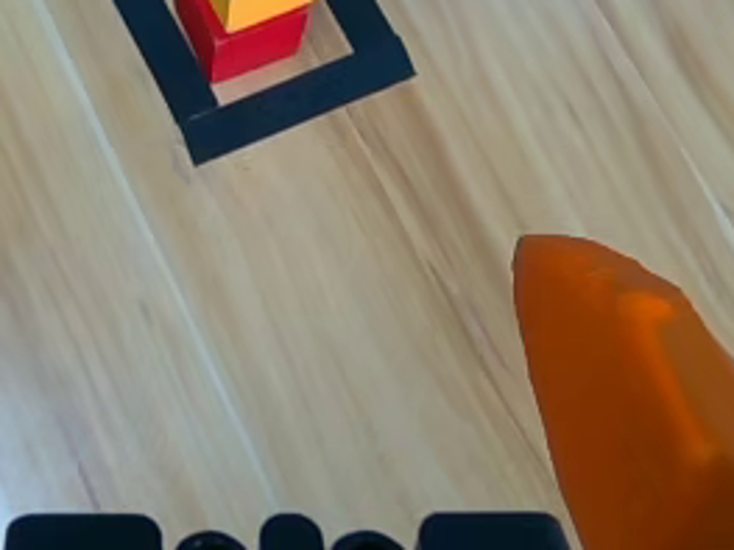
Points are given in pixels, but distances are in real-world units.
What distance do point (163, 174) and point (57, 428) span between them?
0.110 metres

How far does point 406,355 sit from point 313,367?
0.036 m

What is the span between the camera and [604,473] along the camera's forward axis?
0.436 feet

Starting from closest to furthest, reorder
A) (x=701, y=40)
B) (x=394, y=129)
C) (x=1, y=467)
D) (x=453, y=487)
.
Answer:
(x=1, y=467) < (x=453, y=487) < (x=394, y=129) < (x=701, y=40)

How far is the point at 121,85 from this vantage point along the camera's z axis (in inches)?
17.41

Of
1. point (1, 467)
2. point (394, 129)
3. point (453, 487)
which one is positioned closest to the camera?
point (1, 467)

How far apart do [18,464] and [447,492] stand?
162 millimetres

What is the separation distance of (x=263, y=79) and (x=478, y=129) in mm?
92

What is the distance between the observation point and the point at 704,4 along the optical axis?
1.647ft

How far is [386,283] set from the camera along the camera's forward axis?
44.4 cm

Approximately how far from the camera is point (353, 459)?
0.425 meters

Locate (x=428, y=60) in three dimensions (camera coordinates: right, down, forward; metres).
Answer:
(0.025, -0.091, 0.471)

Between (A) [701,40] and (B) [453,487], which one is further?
(A) [701,40]

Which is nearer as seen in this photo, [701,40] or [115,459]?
[115,459]

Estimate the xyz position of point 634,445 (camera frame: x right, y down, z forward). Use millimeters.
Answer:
(28, 18, 126)

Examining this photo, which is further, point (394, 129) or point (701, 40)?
point (701, 40)

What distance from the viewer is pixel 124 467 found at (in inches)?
16.02

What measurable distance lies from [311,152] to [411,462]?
0.129 m

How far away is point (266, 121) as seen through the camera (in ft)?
1.479

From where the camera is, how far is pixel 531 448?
17.32 inches

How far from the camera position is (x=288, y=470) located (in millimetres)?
419

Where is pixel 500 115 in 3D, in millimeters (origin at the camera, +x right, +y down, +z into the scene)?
(54, -67, 471)

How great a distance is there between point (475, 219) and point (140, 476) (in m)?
0.169
